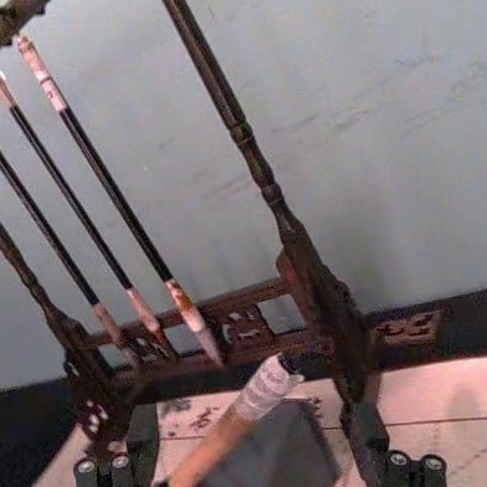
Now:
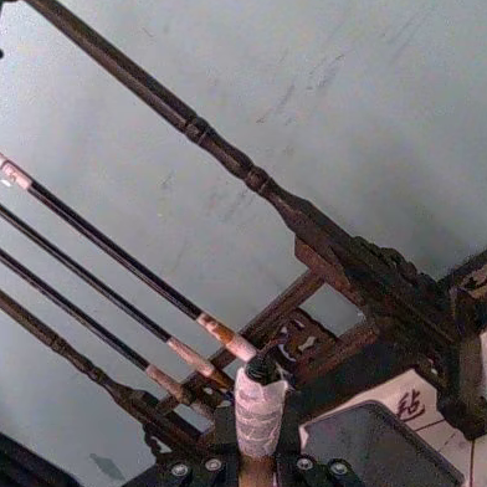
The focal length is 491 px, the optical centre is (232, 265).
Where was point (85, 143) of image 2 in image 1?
[102, 75]
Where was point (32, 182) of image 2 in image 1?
[67, 107]
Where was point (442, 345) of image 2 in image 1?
[357, 372]
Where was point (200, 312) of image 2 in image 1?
[171, 277]
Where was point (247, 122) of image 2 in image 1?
[263, 127]
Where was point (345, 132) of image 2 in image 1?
[340, 172]
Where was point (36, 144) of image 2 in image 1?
[52, 54]
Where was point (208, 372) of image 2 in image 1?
[152, 327]
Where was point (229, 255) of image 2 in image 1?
[193, 228]
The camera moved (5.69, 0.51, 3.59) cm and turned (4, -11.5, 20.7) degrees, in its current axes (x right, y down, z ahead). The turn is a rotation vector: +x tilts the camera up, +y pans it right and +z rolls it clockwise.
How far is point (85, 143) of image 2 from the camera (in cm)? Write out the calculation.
In image 1: (102, 75)
Lens distortion: small
With the camera's turn undone = (102, 75) rotated by (-4, 11.5, -20.7) degrees = (155, 157)
Parallax in x = 155 − 85 = 70 px
Pixels from centre = 155 − 232 = -77 px
Depth = (focal length × move right − pixels from centre × move ahead) ÷ parallax = (491 × 5.69 − (-77) × 3.59) ÷ 70 = (2793.79 − (-276.43)) ÷ 70 = 3070.22 ÷ 70 = 43.9 cm
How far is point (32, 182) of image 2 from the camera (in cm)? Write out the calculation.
In image 1: (67, 107)
Lens distortion: small
With the camera's turn undone = (67, 107) rotated by (-4, 11.5, -20.7) degrees = (135, 197)
Parallax in x = 135 − 32 = 103 px
Pixels from centre = 135 − 232 = -97 px
Depth = (focal length × move right − pixels from centre × move ahead) ÷ parallax = (491 × 5.69 − (-97) × 3.59) ÷ 103 = (2793.79 − (-348.23)) ÷ 103 = 3142.02 ÷ 103 = 30.5 cm
